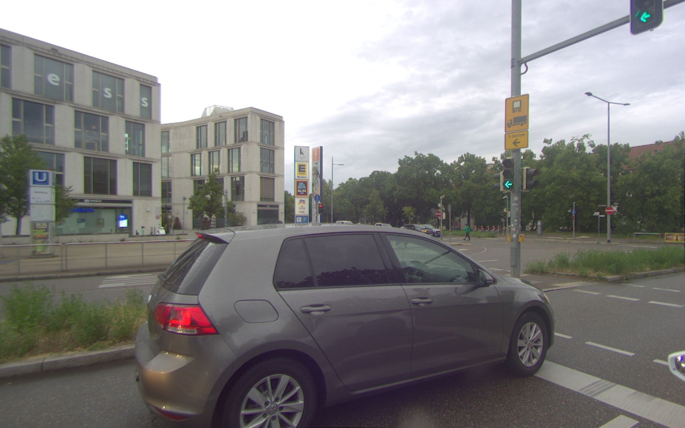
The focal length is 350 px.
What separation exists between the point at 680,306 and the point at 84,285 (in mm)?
12794

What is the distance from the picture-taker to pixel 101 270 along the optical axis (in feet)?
37.8

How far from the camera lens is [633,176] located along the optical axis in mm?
41492

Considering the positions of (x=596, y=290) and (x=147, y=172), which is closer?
(x=596, y=290)

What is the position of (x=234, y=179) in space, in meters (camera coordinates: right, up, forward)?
(-15.81, 5.10, 50.37)

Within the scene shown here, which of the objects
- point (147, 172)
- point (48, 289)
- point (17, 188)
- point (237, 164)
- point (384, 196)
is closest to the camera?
point (48, 289)

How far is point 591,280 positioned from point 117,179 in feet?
129

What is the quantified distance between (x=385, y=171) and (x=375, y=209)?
1609cm

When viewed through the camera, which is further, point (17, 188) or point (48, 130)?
point (48, 130)

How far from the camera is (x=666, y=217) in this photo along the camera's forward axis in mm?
41656

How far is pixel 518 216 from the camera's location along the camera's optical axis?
5320 centimetres

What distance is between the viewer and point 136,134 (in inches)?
1563

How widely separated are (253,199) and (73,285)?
131ft

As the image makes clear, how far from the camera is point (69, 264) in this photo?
12663 mm

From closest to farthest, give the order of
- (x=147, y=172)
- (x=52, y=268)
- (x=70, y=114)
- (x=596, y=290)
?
(x=596, y=290) → (x=52, y=268) → (x=70, y=114) → (x=147, y=172)

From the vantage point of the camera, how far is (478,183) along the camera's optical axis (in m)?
57.5

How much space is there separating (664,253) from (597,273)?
530 cm

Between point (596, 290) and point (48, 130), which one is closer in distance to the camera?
point (596, 290)

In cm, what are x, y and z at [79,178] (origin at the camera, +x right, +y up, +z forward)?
(-2444, 340, 3229)

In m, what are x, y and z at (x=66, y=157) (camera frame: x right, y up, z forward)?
(-25.02, 5.14, 31.53)

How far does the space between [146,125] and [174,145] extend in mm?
19907

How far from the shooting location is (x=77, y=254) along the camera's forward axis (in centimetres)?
1604

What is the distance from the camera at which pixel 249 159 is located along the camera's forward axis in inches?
1892
